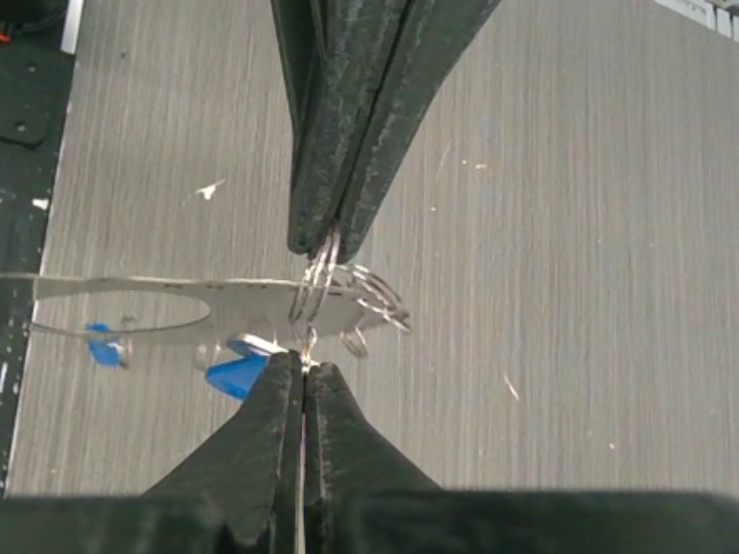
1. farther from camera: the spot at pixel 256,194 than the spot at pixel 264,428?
Yes
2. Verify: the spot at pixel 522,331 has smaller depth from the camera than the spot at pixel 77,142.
No
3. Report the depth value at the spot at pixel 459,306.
Approximately 589 mm
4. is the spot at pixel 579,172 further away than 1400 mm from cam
No
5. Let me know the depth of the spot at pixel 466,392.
Approximately 579 mm
